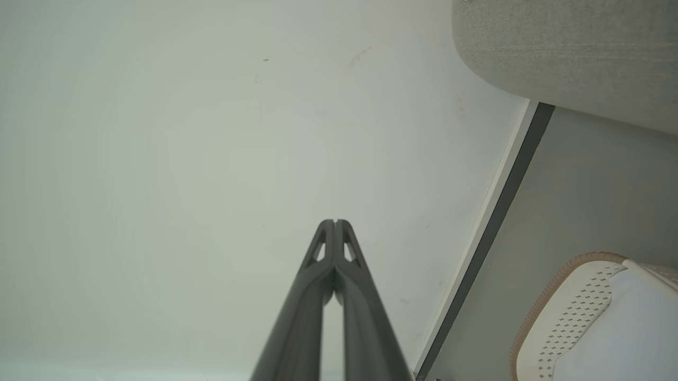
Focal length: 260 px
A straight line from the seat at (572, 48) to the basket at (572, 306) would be 39 cm long.
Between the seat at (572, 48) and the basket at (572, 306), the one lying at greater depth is the basket.
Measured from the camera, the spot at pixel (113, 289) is 69 cm away.
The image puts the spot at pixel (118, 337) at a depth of 79 cm.
